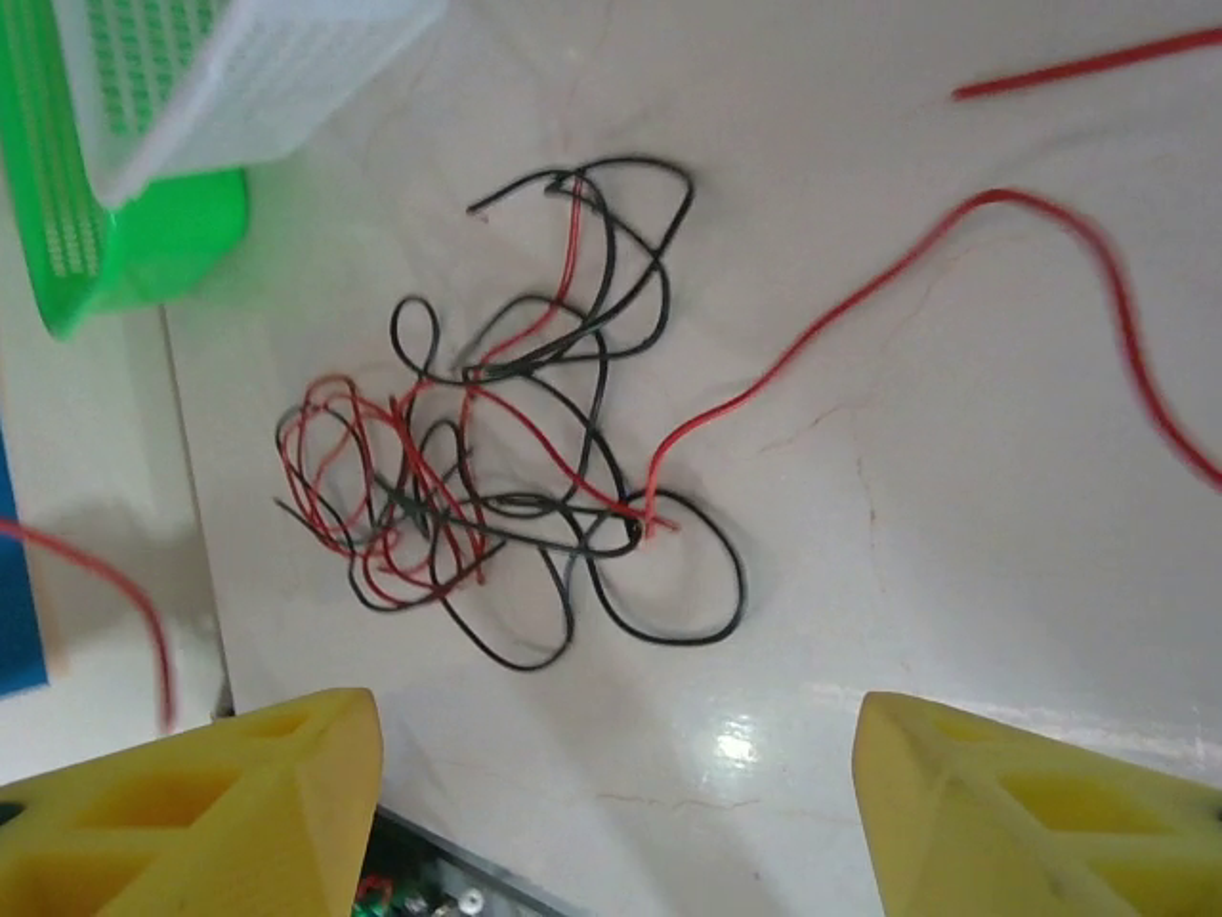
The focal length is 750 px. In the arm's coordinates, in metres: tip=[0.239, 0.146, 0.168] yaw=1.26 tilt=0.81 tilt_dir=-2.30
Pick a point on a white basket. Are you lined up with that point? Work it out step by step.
White basket: at (188, 86)
Going straight down, the gripper lands at: (1011, 515)
Gap right in the picture ≈ -0.289 m
Gap up in the picture ≈ 0.148 m
Picture right, in the arm's axes = (cos(yaw), sin(yaw)) = (cos(1.26), sin(1.26)) = (0.306, 0.952)
Picture up, in the arm's axes = (-sin(yaw), cos(yaw)) = (-0.952, 0.306)
Move = gap right × picture right + gap up × picture up = -0.289 × (0.306, 0.952) + 0.148 × (-0.952, 0.306) = (-0.229, -0.230) m
Goal = tip + move = (0.239, 0.146) + (-0.229, -0.230) = (0.010, -0.084) m
Length of the move = √((-0.229)² + (-0.230)²) = 0.325 m
Lined up (within 0.02 m)? 0.325 ≥ 0.02, so no
